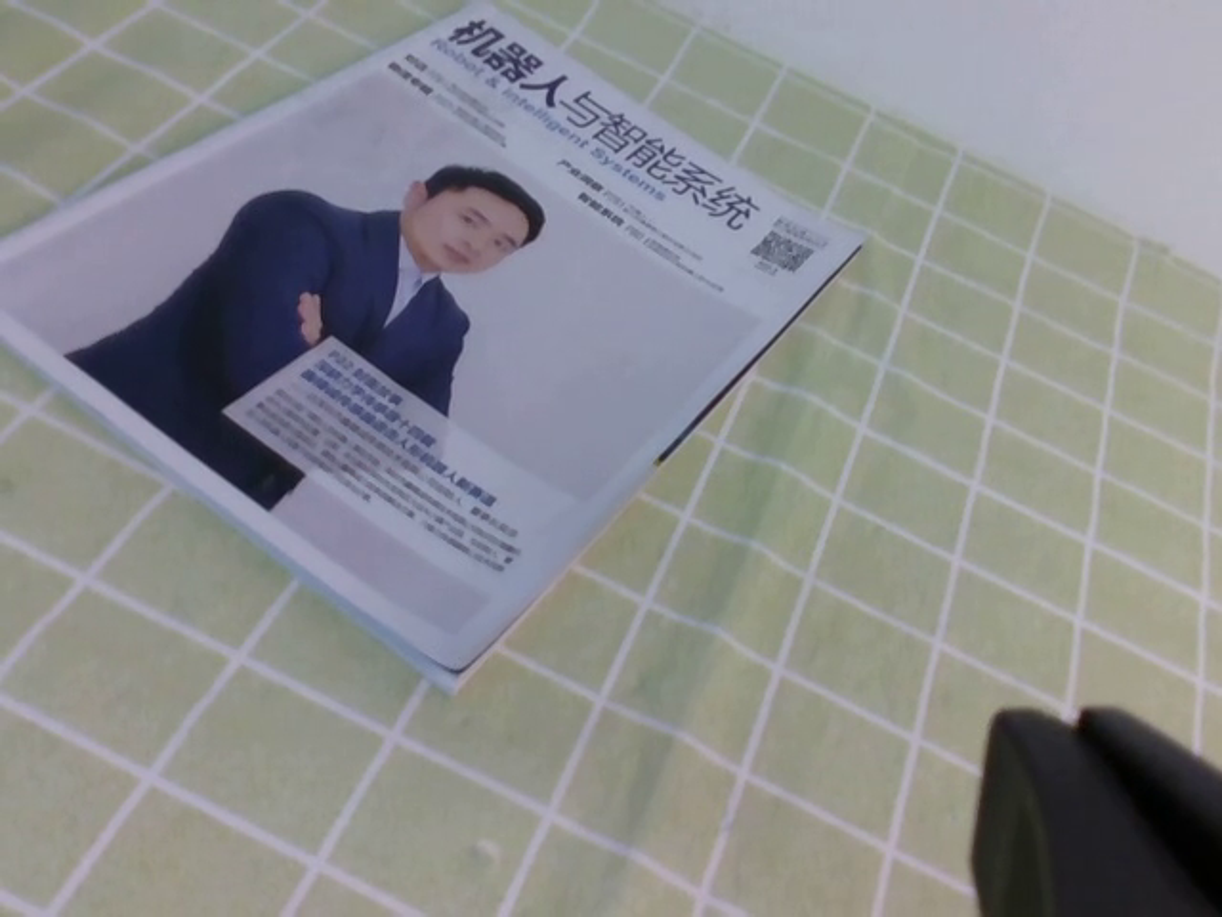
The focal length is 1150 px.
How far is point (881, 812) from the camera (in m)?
0.344
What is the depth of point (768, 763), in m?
0.343
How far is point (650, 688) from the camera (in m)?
0.347
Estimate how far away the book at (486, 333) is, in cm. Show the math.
Physical size ≈ 21.1 cm
Edges: (233, 125), (654, 471)
Size in the image = √((654 − 233)² + (471 − 125)²) = 545 px
Distance = focal length × physical size / size in the image = 1150 × 21.1 / 545 = 44.5 cm
